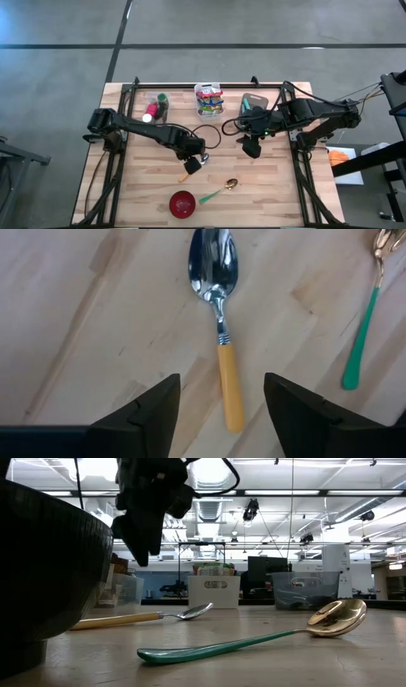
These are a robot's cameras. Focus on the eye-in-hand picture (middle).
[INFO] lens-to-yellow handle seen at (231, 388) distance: 19.3 cm
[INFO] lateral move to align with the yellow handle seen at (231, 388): Right by 1.4 cm
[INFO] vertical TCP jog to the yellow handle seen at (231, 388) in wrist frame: Down by 4.8 cm
